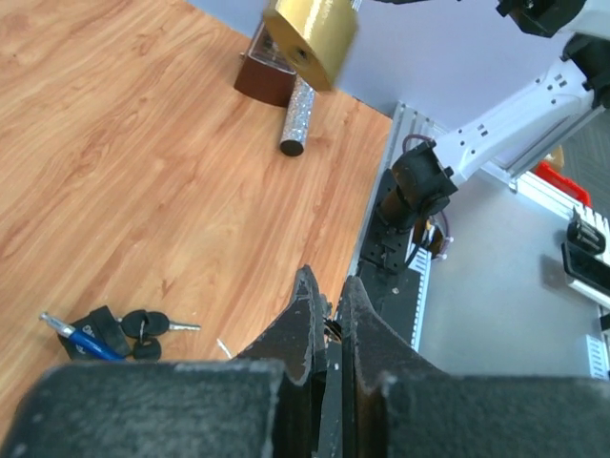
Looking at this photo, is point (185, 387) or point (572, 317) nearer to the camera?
point (185, 387)

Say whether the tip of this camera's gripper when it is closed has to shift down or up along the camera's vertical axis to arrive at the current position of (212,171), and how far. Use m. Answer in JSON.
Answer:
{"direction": "up", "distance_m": 0.100}

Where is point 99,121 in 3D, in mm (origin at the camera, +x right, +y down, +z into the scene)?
(-271, -142, 570)

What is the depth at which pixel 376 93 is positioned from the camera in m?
0.86

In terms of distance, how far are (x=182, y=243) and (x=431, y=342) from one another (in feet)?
1.19

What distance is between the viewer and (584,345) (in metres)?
0.68

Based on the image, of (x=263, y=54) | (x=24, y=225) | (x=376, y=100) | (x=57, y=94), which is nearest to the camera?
(x=24, y=225)

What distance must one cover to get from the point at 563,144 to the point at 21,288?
10.755 ft

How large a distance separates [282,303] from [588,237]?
0.69m

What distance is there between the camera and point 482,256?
0.70 meters

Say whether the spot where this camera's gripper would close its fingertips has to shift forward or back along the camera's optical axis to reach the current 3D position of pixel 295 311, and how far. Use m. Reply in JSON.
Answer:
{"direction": "back", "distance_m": 0.044}

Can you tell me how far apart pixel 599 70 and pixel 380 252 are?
357mm

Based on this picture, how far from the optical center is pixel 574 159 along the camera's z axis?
2.75 meters

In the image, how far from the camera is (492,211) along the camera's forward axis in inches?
30.74

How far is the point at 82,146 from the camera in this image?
54.1cm

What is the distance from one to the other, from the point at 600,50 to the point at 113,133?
60.8 centimetres

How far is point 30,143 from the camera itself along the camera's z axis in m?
0.52

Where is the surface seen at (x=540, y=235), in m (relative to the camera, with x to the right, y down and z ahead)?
(0.482, 0.013, 0.800)

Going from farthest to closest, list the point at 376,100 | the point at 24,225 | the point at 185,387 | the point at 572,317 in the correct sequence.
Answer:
the point at 376,100
the point at 572,317
the point at 24,225
the point at 185,387

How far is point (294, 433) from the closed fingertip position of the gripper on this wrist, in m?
0.10

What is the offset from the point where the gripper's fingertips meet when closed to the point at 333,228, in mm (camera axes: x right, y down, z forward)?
(32, -19, 467)

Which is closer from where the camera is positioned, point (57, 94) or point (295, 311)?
point (295, 311)

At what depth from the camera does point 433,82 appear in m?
0.80

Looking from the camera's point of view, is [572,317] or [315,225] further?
[572,317]

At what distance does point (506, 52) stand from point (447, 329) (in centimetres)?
50.1

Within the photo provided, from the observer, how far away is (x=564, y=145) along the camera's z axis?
2814 millimetres

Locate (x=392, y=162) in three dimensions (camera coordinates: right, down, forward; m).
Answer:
(0.161, -0.121, 0.746)
